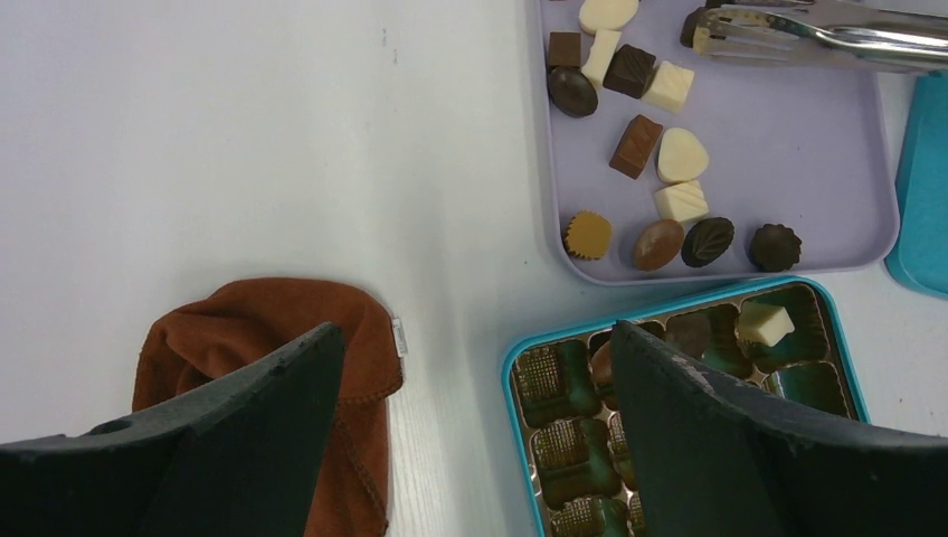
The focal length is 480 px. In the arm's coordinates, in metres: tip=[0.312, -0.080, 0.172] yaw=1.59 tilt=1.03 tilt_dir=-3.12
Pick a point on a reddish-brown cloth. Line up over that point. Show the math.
Reddish-brown cloth: at (228, 329)
Spot straight below the gripper: (480, 335)
Offset right in the image ≈ -0.145 m
Offset up in the image ≈ 0.004 m
Image right, in the arm's axes = (cos(yaw), sin(yaw)) = (cos(1.59), sin(1.59)) = (-0.019, 1.000)
Image up, in the arm's axes = (-sin(yaw), cos(yaw)) = (-1.000, -0.019)
Move = offset right · image right + offset up · image up = -0.145 · (-0.019, 1.000) + 0.004 · (-1.000, -0.019) = (-0.001, -0.145) m
Goal = tip + move = (0.312, -0.080) + (-0.001, -0.145) = (0.311, -0.225) m
Length of the move = √((-0.001)² + (-0.145)²) = 0.145 m
Lined up already (within 0.02 m)? 0.145 ≥ 0.02, so no
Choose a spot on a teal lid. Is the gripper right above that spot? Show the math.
Teal lid: at (917, 262)
Spot straight below the gripper: (480, 335)
Offset right in the image ≈ 0.285 m
Offset up in the image ≈ 0.044 m
Image right, in the arm's axes = (cos(yaw), sin(yaw)) = (cos(1.59), sin(1.59)) = (-0.019, 1.000)
Image up, in the arm's axes = (-sin(yaw), cos(yaw)) = (-1.000, -0.019)
Move = offset right · image right + offset up · image up = 0.285 · (-0.019, 1.000) + 0.044 · (-1.000, -0.019) = (-0.049, 0.284) m
Goal = tip + move = (0.312, -0.080) + (-0.049, 0.284) = (0.263, 0.204) m
Length of the move = √((-0.049)² + 0.284²) = 0.288 m
Lined up (within 0.02 m)? 0.288 ≥ 0.02, so no
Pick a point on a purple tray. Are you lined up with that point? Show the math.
Purple tray: at (785, 123)
Spot straight below the gripper: (480, 335)
Offset right in the image ≈ 0.206 m
Offset up in the image ≈ 0.138 m
Image right, in the arm's axes = (cos(yaw), sin(yaw)) = (cos(1.59), sin(1.59)) = (-0.019, 1.000)
Image up, in the arm's axes = (-sin(yaw), cos(yaw)) = (-1.000, -0.019)
Move = offset right · image right + offset up · image up = 0.206 · (-0.019, 1.000) + 0.138 · (-1.000, -0.019) = (-0.142, 0.203) m
Goal = tip + move = (0.312, -0.080) + (-0.142, 0.203) = (0.170, 0.123) m
Length of the move = √((-0.142)² + 0.203²) = 0.248 m
Lined up (within 0.02 m)? 0.248 ≥ 0.02, so no
